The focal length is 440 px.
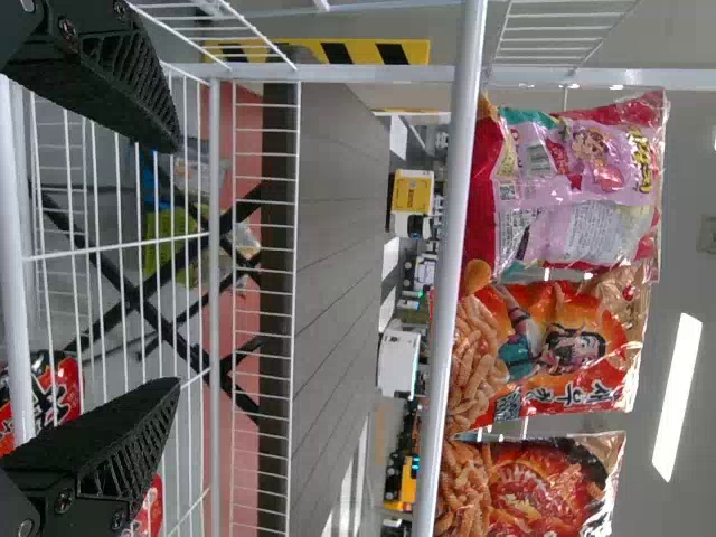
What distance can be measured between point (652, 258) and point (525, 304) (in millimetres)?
131

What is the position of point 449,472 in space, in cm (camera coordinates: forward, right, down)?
(50.1, 10.5, 23.9)

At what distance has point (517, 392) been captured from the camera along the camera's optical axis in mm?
479

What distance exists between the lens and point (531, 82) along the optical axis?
16.64 inches

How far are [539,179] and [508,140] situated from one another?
0.159ft

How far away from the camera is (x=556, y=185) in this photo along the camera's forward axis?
1.378ft

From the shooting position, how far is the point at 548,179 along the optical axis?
0.420 m

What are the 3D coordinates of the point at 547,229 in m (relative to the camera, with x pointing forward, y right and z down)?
(0.430, 0.187, -0.034)

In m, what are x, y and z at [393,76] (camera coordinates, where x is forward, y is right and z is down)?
(0.441, 0.036, -0.189)

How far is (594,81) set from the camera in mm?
412

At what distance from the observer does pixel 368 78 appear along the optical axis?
0.447m

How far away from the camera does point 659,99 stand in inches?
16.64

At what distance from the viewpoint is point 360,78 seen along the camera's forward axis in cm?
44.8

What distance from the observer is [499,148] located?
1.372 feet

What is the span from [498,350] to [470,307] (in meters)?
0.056
